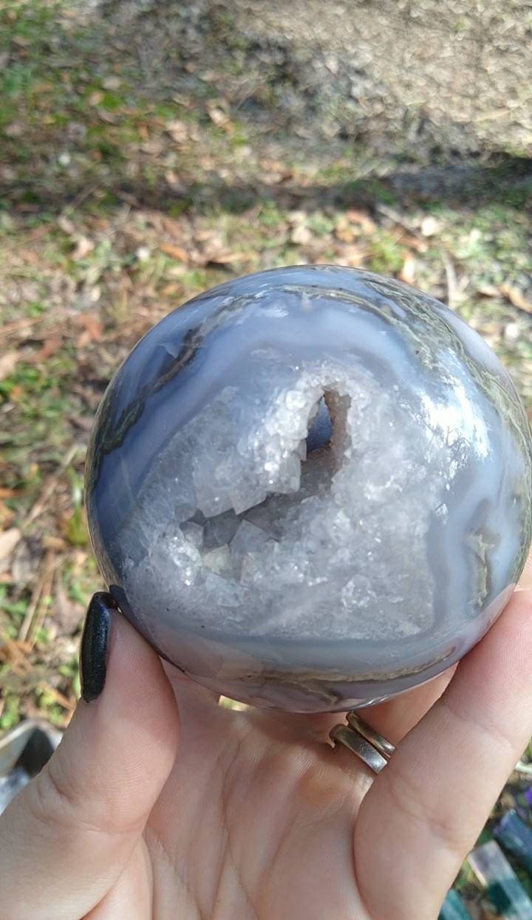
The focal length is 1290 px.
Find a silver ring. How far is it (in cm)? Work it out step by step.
Position in the image: (363, 741)
Endpoints: (339, 724), (388, 761)
Span in the image = sqrt((388 - 339)^2 + (761 - 724)^2) = 61 px
True span: about 1.4 cm
Depth = focal length * true span / span in the image = 1290 * 1.4 / 61 = 29.6 cm
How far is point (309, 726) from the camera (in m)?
0.309
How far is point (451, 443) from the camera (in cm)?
23.7
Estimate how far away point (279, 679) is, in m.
0.240
